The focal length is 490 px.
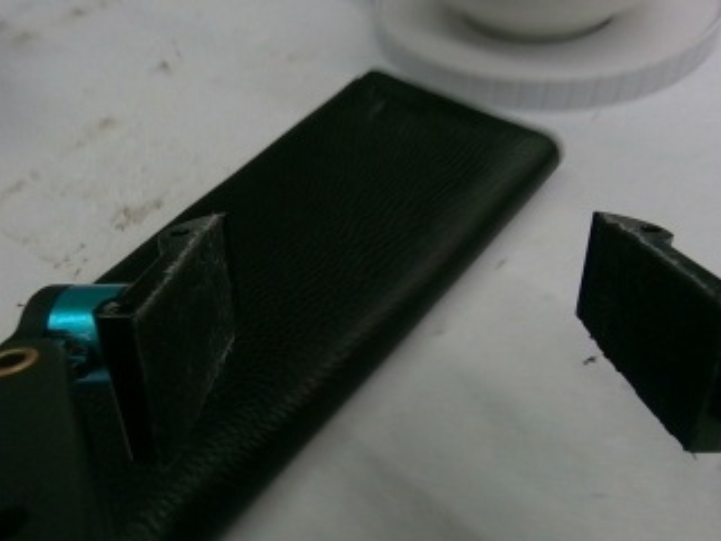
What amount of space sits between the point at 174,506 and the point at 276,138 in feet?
0.520

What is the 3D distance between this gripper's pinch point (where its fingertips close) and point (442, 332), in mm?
44

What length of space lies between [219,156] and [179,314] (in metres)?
0.151

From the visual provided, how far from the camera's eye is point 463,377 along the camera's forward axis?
142mm

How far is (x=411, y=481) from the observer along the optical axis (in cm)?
12.7

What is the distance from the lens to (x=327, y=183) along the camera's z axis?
0.611 feet

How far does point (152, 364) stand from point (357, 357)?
0.077 meters

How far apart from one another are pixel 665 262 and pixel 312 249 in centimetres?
11.0

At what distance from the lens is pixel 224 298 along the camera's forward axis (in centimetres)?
10.3

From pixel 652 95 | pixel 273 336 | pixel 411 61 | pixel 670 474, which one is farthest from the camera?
pixel 411 61

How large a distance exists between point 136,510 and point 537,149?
0.549 feet

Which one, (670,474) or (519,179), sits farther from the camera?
(519,179)

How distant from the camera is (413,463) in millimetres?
130

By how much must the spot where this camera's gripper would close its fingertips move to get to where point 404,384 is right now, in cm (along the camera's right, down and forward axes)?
(0.2, 2.7, 3.1)

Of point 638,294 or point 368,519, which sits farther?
point 368,519

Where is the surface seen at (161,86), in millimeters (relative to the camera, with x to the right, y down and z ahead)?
(-107, -98, 262)

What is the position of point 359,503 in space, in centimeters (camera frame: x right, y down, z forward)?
(0.0, 6.0, 12.6)

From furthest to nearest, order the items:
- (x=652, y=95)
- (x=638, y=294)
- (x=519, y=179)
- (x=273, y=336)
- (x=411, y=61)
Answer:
(x=411, y=61) > (x=652, y=95) > (x=519, y=179) > (x=273, y=336) > (x=638, y=294)

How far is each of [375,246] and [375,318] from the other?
0.028 m

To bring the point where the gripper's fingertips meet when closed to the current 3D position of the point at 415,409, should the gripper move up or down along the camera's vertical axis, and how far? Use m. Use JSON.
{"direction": "down", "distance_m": 0.033}

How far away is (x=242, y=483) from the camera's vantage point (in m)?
0.128

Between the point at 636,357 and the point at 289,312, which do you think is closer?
the point at 636,357

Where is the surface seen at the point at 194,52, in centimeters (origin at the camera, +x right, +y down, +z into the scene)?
(-9.4, -12.4, 28.0)

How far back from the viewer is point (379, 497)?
126mm

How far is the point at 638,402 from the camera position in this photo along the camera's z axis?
0.131 m

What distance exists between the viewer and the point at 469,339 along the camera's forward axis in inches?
5.86

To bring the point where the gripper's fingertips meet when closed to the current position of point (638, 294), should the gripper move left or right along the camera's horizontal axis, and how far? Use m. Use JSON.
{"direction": "right", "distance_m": 0.041}
